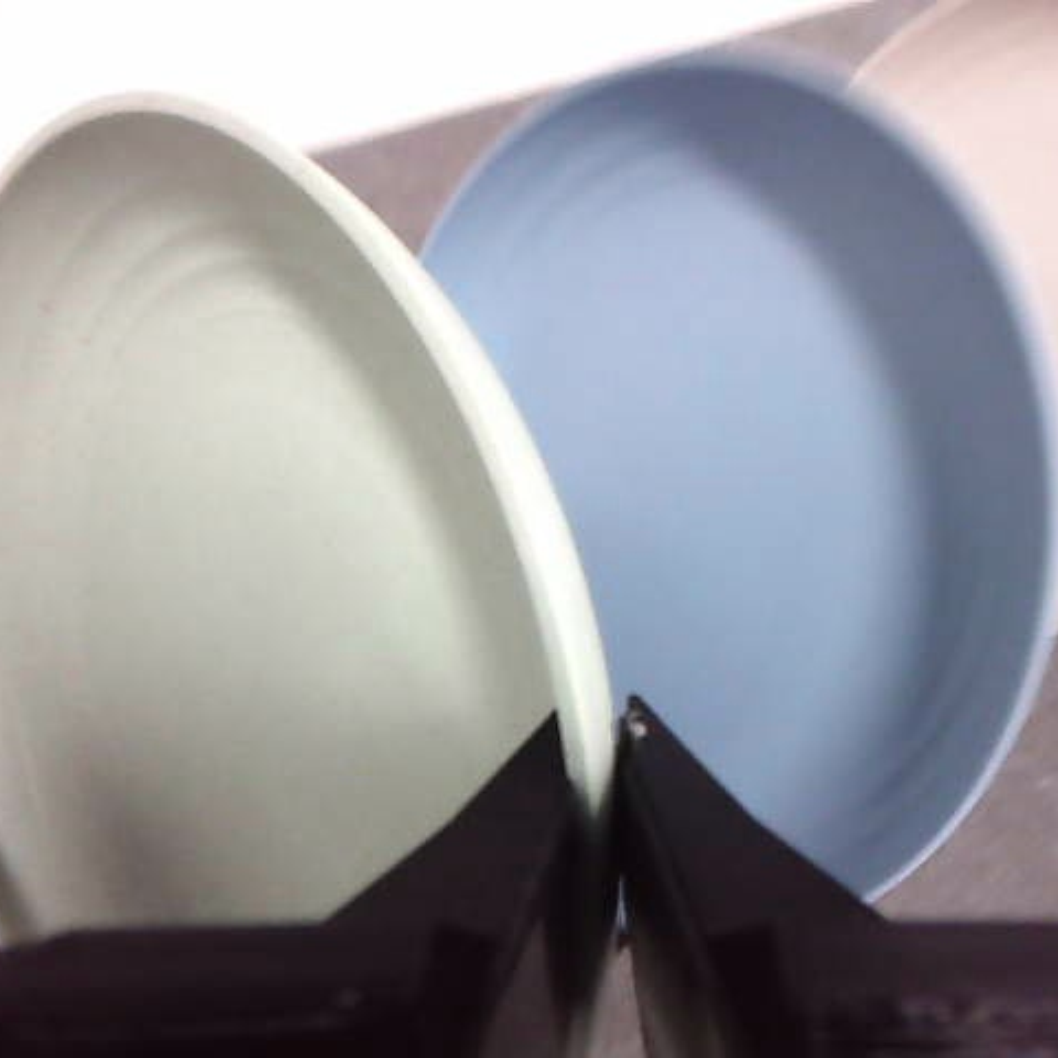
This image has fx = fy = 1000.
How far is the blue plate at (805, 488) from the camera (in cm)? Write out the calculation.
Actual size ≈ 18.6 cm
Opposite edges: (628, 71), (960, 821)
Apparent size = √((960 - 628)² + (821 - 71)²) = 820 px
Distance from the camera = focal length × actual size / apparent size = 1000 × 18.6 / 820 = 22.7 cm
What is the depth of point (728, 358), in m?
0.25
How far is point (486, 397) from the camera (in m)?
0.12
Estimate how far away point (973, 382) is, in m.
0.20
